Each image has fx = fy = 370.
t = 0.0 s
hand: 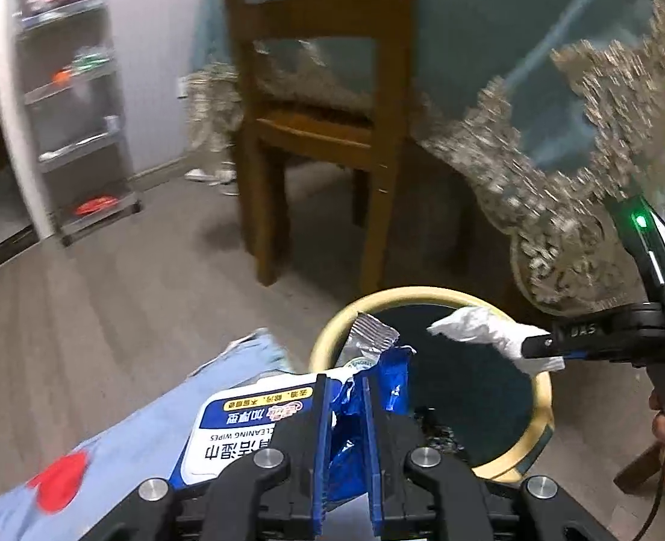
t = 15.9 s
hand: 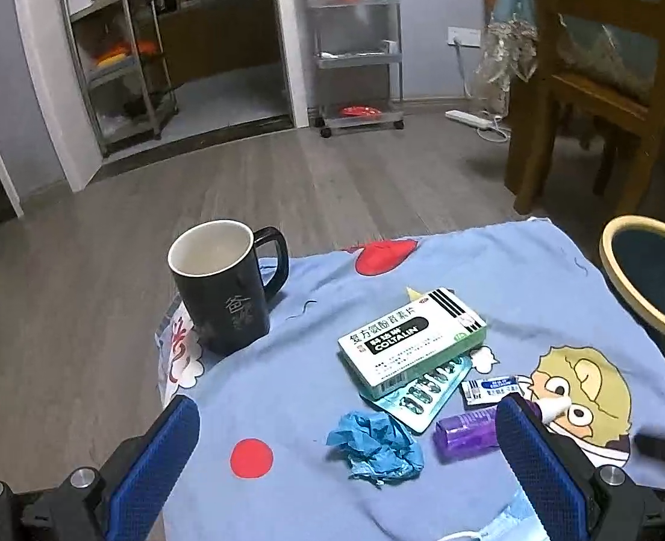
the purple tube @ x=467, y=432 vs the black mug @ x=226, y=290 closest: the purple tube
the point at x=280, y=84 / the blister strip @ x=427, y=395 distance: 2513mm
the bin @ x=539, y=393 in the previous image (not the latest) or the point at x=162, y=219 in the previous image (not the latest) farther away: the point at x=162, y=219 in the previous image (not the latest)
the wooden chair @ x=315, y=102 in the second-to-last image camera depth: 606mm
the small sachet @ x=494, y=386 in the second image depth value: 296mm
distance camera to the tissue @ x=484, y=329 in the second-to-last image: 283mm
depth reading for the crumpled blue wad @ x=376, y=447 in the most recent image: 251mm
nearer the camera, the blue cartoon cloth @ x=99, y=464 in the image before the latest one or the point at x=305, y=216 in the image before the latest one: the blue cartoon cloth @ x=99, y=464 in the image before the latest one
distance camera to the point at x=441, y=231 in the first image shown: 1079mm
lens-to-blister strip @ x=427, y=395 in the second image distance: 300mm
